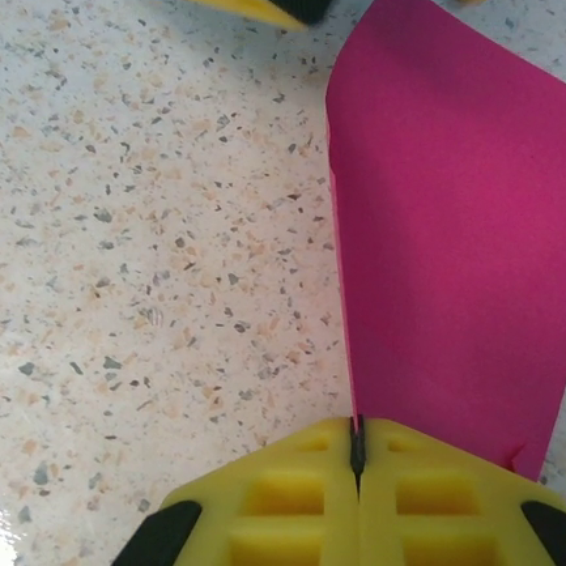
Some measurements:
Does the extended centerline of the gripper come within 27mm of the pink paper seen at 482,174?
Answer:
No
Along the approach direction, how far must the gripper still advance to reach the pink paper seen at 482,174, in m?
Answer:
0.075m or so.
